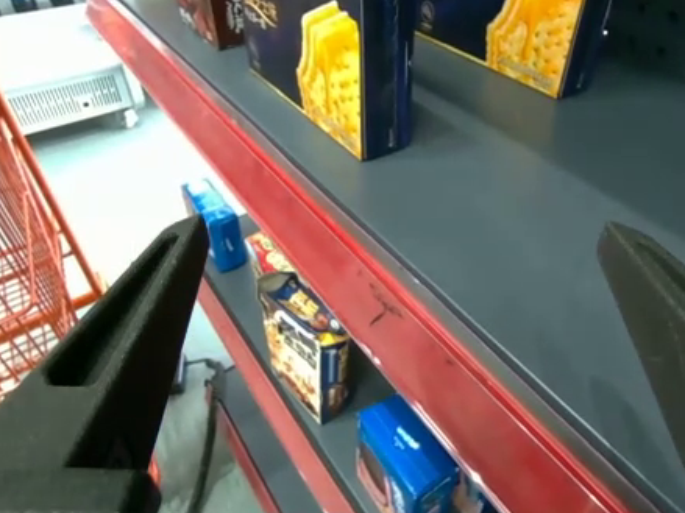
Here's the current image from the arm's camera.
Which is nearer in depth, the grey shelf @ (578, 295) or the spot at (443, 161)? Reply in plain English. Don't guess: give "None" if it isn't shown. For the grey shelf @ (578, 295) versus the spot at (443, 161), closer to the camera is the grey shelf @ (578, 295).
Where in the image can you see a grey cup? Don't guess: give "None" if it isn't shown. None
Can you tell how far the spot at (514, 228) is from the camera? Reply in plain English. The camera is separated from the spot at (514, 228) by 20.1 cm.
